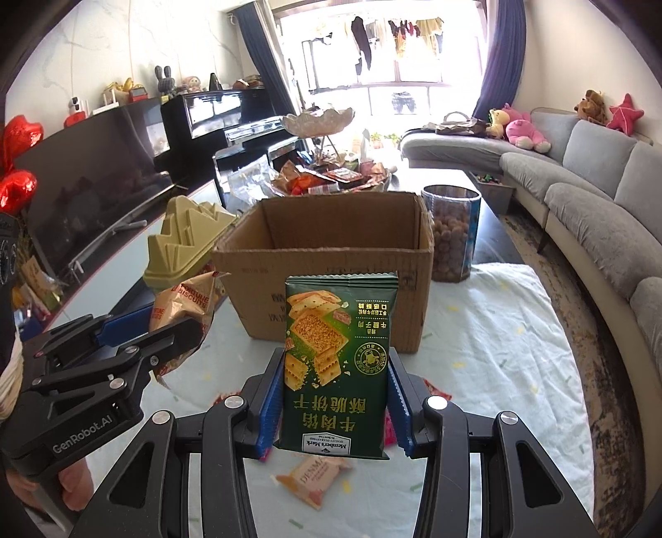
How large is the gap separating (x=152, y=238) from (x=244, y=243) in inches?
6.45

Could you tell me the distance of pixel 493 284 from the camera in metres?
0.360

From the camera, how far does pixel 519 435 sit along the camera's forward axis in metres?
0.051

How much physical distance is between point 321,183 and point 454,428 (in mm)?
547

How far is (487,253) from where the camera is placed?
0.441 meters

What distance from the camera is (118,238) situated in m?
1.014

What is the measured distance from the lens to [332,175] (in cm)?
56.6

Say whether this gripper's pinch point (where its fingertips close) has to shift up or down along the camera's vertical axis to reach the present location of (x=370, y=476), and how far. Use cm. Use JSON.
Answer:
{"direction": "down", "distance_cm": 14.4}

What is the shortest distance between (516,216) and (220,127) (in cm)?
234.3

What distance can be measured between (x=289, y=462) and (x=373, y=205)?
0.324 metres

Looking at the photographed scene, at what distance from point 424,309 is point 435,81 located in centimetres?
418.8

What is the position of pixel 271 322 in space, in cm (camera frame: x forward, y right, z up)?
(30.8, -7.8, -4.7)

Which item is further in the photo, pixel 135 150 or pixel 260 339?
pixel 135 150

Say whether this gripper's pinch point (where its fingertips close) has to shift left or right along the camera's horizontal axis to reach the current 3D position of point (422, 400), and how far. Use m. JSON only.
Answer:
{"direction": "right", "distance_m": 0.029}

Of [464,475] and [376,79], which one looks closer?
[464,475]

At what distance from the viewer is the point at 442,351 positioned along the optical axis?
291 mm

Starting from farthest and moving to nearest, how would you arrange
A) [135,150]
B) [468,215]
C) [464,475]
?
[135,150] → [468,215] → [464,475]

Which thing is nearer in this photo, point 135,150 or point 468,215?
point 468,215

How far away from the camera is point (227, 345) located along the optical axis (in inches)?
13.53

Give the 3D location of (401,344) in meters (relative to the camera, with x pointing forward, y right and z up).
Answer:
(0.284, 0.077, -0.068)

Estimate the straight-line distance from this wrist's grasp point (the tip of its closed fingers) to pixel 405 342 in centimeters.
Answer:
17.4

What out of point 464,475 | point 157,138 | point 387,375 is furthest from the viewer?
point 157,138

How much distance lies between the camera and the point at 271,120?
6.176 feet

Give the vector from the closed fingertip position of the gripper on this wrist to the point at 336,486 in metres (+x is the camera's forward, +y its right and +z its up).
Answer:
(0.056, 0.001, -0.154)

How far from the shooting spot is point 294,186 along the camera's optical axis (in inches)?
21.93

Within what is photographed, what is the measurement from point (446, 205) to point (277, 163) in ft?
6.671

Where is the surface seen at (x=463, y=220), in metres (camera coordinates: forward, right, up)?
(0.324, 0.184, 0.092)
